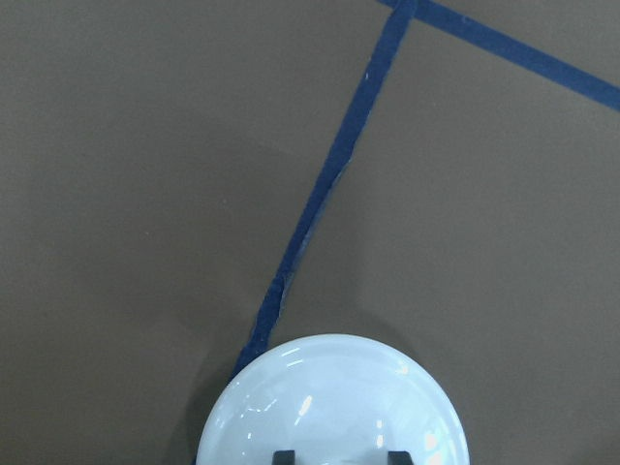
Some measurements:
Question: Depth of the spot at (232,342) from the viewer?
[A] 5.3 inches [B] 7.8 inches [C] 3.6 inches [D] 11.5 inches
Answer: B

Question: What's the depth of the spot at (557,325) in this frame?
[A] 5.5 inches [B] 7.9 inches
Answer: B

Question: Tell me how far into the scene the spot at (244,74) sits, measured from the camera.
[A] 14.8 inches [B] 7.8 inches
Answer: B

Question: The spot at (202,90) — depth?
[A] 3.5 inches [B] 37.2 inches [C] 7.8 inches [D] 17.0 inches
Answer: C

